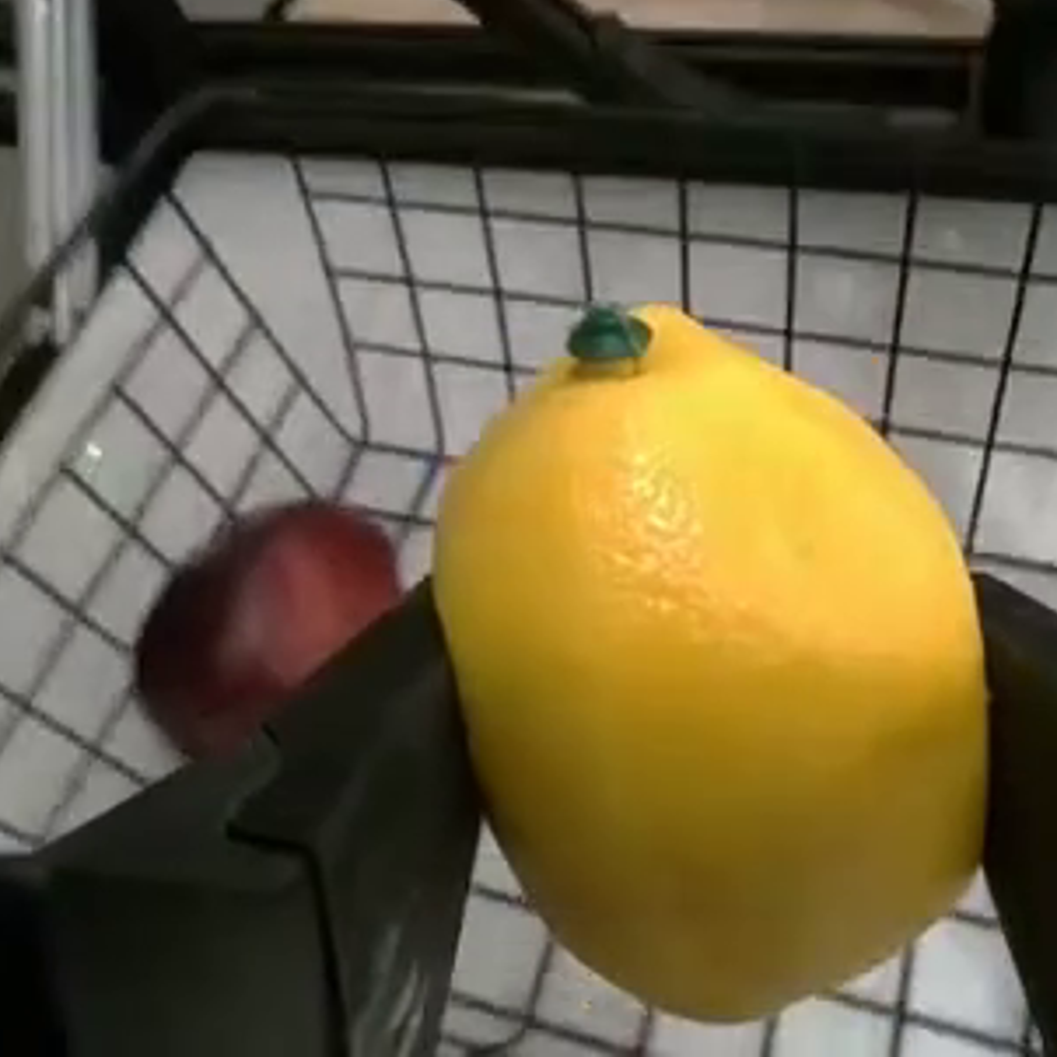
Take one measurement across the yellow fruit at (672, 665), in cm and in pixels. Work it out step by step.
Actual size ~ 3.9 cm
Opposite edges: (466, 713), (971, 596)
Apparent size = sqrt((971 - 466)**2 + (713 - 596)**2) = 518 px
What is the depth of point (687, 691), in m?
0.08
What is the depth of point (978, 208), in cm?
39.1
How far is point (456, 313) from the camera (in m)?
0.40
